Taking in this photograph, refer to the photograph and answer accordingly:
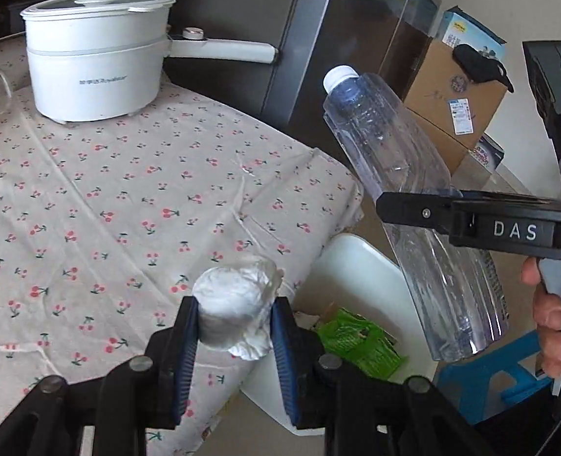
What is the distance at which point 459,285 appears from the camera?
0.471 feet

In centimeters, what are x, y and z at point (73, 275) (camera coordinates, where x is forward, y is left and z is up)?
(20.9, 17.4, -4.1)

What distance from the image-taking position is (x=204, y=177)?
0.343 m

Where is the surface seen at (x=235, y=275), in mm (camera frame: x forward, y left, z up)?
(109, 16, -17)

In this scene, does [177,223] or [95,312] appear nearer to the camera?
[95,312]

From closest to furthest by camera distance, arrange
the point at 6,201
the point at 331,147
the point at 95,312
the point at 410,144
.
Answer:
1. the point at 410,144
2. the point at 95,312
3. the point at 6,201
4. the point at 331,147

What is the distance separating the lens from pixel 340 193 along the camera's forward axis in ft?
1.293

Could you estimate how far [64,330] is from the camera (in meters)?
0.175

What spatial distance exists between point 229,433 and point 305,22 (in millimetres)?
727

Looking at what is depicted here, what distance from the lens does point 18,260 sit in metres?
0.193

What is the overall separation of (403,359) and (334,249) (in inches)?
7.73

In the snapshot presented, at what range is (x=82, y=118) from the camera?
12.80 inches

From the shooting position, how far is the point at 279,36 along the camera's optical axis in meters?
0.500

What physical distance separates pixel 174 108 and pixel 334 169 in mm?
267

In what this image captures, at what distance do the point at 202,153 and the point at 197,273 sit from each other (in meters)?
0.183

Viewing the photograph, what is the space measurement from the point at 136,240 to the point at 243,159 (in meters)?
0.186

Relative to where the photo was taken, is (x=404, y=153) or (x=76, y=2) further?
(x=76, y=2)

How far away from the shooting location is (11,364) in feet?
0.447

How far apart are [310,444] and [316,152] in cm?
50.1

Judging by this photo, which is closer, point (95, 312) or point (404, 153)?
point (404, 153)

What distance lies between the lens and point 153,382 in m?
0.067

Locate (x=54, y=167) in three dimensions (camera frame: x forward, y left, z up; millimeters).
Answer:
(278, 264, 75)

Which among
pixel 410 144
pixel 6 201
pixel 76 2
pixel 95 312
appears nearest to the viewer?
pixel 410 144
